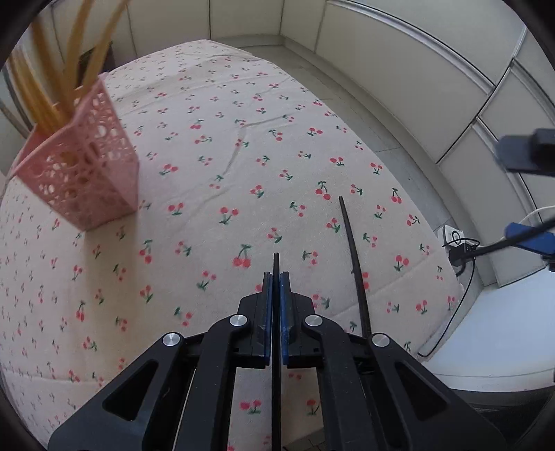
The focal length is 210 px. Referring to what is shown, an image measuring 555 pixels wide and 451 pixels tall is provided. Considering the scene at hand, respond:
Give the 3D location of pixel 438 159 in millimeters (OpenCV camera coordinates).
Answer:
(471, -197, 474)

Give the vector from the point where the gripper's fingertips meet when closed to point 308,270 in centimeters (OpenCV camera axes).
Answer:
(2.2, -0.4, 1.6)

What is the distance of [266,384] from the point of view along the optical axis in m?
0.110

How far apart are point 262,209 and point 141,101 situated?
25.0 cm

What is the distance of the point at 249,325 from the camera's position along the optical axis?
0.077 metres

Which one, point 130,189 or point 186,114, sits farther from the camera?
point 186,114

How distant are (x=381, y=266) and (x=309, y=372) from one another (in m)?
0.096

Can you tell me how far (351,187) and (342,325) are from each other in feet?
0.384

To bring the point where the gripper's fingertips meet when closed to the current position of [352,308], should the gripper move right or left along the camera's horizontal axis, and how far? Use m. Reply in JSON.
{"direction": "right", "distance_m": 0.053}

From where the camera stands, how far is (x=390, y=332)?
0.429 ft

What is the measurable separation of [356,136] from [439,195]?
1.796ft

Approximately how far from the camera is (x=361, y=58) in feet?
1.786

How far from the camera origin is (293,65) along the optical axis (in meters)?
0.821

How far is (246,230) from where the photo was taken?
155 millimetres

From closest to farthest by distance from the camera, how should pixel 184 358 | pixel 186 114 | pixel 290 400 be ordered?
pixel 184 358, pixel 290 400, pixel 186 114

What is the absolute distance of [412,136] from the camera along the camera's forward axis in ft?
1.727

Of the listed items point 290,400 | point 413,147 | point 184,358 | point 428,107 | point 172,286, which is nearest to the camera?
point 184,358

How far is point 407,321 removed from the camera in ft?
0.443

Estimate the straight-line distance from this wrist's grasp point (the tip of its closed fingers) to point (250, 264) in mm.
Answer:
25

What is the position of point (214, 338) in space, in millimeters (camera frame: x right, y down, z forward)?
(-22, 40, 66)

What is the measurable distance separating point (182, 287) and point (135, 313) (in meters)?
0.044

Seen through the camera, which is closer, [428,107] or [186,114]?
[186,114]

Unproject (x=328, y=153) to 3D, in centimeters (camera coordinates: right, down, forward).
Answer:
(5.0, -7.1, 19.7)

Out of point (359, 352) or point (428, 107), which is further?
point (428, 107)

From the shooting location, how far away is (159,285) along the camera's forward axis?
13.0 cm

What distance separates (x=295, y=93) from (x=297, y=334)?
0.275m

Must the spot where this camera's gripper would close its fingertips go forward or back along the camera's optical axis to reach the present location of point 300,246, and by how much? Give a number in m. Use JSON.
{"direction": "forward", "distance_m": 0.023}
